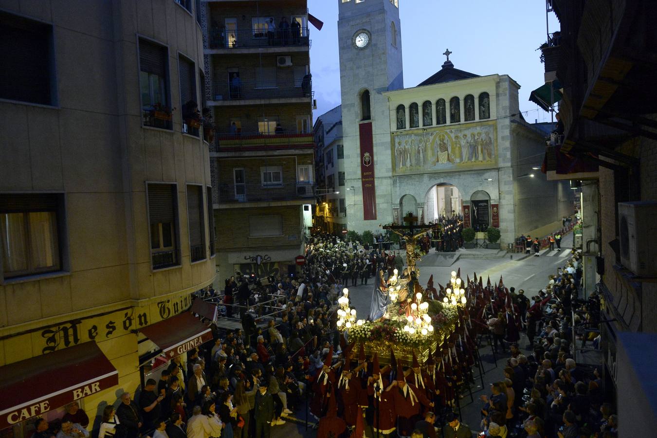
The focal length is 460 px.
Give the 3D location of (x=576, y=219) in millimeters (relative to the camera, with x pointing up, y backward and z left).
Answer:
(-27, -51688, -27578)

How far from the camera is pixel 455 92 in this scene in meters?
39.8

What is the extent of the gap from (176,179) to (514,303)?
13.2 meters

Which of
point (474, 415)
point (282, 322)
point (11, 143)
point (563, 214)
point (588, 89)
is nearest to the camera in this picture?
point (588, 89)

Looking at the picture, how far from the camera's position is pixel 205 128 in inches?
502

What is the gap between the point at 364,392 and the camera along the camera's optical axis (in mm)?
10250

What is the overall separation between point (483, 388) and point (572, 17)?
30.8 feet

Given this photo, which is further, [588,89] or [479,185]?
[479,185]

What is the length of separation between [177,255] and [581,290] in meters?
19.1

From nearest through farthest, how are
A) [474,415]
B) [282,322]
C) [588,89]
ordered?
[588,89] → [474,415] → [282,322]

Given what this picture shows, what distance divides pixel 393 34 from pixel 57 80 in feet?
134

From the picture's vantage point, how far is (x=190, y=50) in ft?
38.8

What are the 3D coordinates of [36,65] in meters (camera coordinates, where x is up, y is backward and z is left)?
(2.80, -8.48, 5.32)

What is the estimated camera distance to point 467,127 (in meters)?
39.5

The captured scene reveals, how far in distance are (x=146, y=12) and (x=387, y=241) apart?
32.4 m

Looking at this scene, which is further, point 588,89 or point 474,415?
point 474,415

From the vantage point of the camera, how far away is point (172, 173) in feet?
35.0

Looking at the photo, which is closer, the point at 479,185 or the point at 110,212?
the point at 110,212

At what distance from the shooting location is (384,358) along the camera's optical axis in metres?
12.5

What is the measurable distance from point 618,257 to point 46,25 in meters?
11.1

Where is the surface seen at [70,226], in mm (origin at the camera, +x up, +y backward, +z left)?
(-133, -8734, 4843)

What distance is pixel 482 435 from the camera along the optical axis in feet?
27.3

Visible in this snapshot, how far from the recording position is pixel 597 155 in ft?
32.3
